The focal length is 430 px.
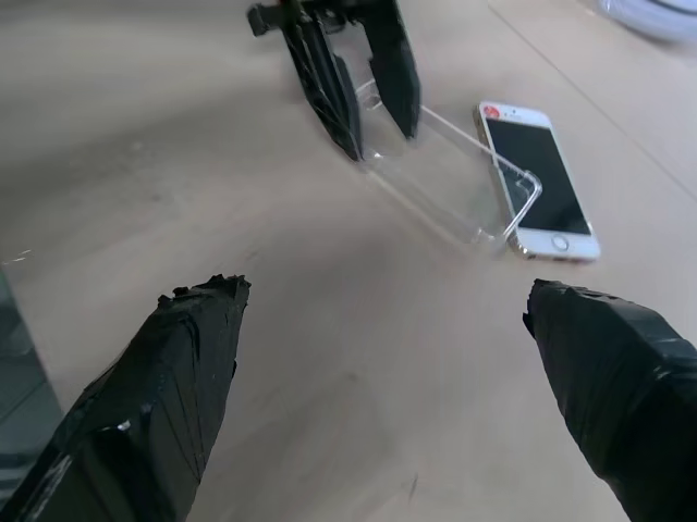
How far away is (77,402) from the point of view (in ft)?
0.20

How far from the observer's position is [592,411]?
0.07 metres

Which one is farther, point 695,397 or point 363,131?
point 363,131

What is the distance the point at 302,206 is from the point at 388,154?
6.3cm

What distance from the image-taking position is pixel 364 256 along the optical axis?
0.20 m

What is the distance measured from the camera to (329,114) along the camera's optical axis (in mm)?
225

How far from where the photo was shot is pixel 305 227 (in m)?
0.20

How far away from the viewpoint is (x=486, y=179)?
25.0 cm

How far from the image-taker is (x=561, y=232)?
0.24 meters

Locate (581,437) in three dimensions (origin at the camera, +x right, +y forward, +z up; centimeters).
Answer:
(4.4, 7.8, -3.3)

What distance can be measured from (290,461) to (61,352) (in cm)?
9.0

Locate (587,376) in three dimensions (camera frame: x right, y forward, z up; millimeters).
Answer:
(44, 76, -21)

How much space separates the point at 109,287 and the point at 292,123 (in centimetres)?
12.4

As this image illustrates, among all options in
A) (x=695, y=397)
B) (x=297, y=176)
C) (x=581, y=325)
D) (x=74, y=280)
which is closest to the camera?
(x=695, y=397)

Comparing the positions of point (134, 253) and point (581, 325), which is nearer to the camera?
point (581, 325)

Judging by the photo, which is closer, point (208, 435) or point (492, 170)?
point (208, 435)

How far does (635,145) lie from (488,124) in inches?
4.74

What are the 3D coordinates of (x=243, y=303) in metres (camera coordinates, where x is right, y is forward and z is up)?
(-0.023, 0.101, -0.010)

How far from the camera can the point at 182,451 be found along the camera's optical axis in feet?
0.21

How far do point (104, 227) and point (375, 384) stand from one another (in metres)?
0.13

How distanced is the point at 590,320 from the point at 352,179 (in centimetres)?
16.3

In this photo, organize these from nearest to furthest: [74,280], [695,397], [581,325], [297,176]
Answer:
[695,397] < [581,325] < [74,280] < [297,176]

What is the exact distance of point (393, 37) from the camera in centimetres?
21.6
